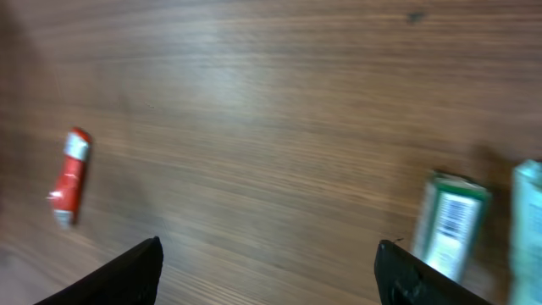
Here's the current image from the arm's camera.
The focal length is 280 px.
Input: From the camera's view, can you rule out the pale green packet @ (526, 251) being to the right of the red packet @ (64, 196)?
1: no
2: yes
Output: 1
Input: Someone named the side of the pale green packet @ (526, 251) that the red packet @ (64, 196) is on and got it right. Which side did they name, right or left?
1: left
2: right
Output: 1
